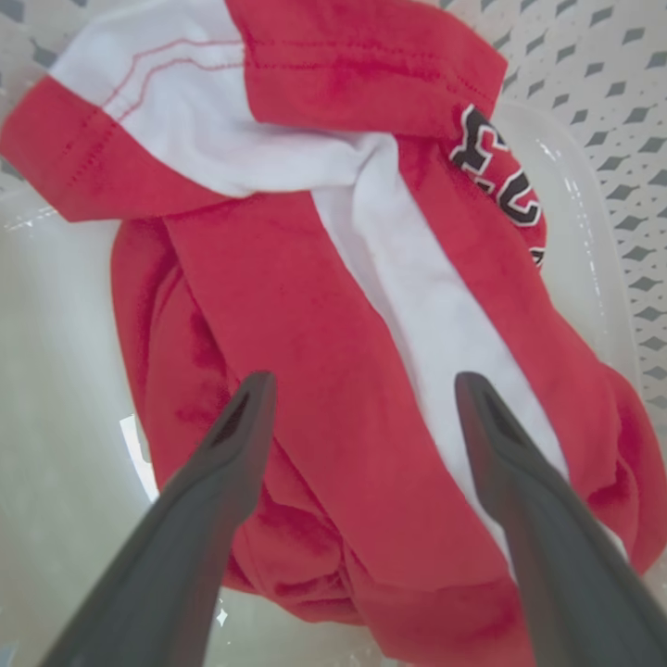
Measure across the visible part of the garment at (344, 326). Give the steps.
Real size ~ 12.4 cm
Edges: (143, 423), (542, 231)
Apparent size = sqrt((542 - 143)**2 + (423 - 231)**2) = 443 px
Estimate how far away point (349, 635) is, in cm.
15.5
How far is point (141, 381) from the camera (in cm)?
12.3
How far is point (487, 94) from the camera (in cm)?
13.8
